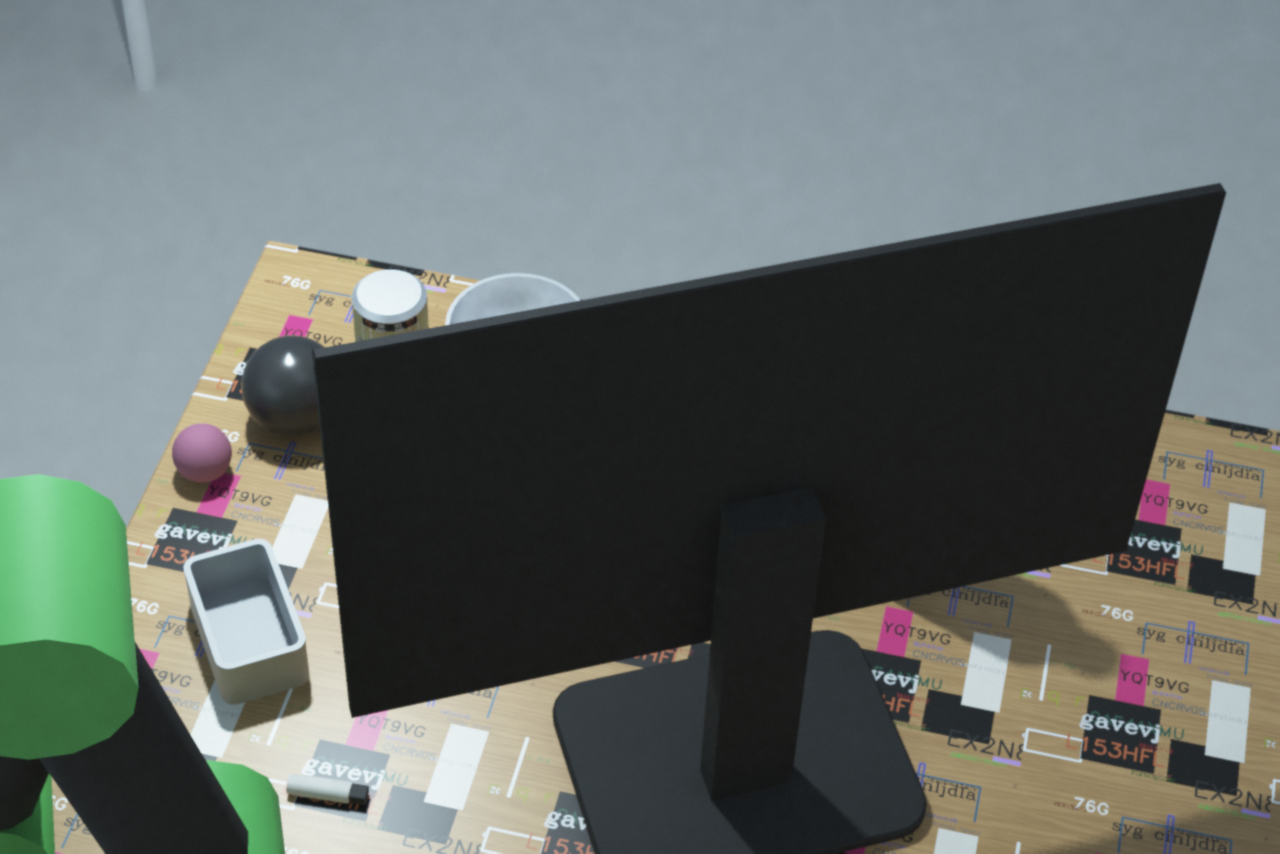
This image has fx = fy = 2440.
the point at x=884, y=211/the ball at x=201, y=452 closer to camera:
The ball at x=201, y=452.
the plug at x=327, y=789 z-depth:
1.59m.
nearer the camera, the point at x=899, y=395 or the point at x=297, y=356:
The point at x=899, y=395.
